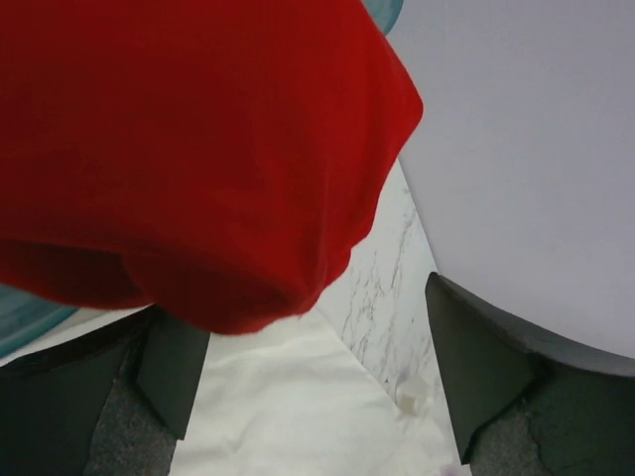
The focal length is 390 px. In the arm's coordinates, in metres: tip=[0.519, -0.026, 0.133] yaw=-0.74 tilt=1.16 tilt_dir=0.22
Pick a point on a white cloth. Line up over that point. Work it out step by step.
White cloth: pixel (288, 404)
Spot straight below the gripper: (158, 269)
Offset right in the picture ≈ 0.110 m
Offset up in the picture ≈ -0.119 m
Picture right, in the arm's axes = (cos(yaw), sin(yaw)) = (cos(-0.74), sin(-0.74)) = (0.738, -0.674)
Picture up, in the arm's axes = (-sin(yaw), cos(yaw)) = (0.674, 0.738)
Move = offset right × picture right + offset up × picture up = 0.110 × (0.738, -0.674) + (-0.119) × (0.674, 0.738) = (0.001, -0.162) m
Target = tip + move = (0.519, -0.026) + (0.001, -0.162) = (0.520, -0.188) m
Distance to move = √(0.001² + (-0.162)²) = 0.162 m
Lined up already (within 0.02 m)? 0.162 ≥ 0.02, so no
